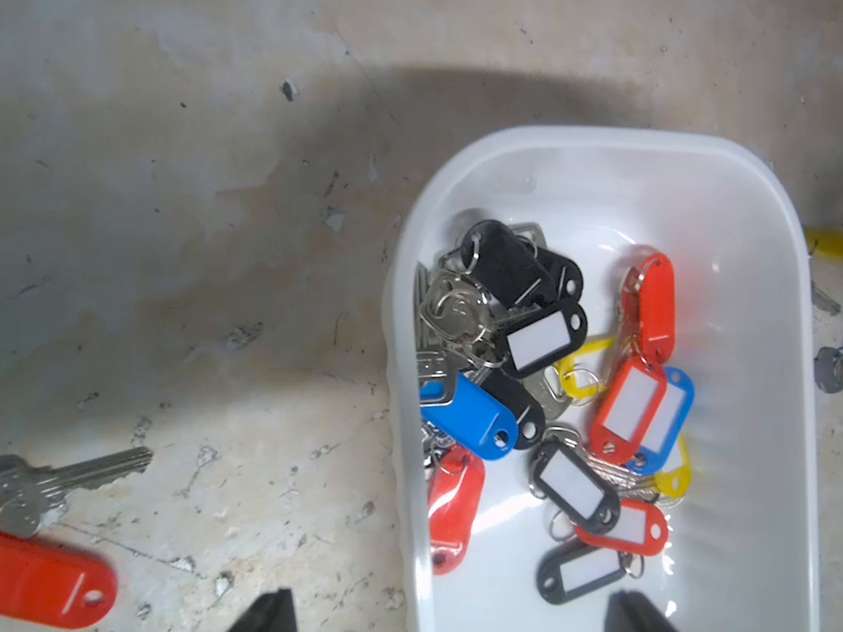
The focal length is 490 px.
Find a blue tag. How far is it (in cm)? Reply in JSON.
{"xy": [475, 418], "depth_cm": 19.2}
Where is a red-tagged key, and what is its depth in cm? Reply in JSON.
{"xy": [16, 578], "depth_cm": 15.0}
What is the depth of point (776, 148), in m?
0.267
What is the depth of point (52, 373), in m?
0.155
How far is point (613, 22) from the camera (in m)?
0.227
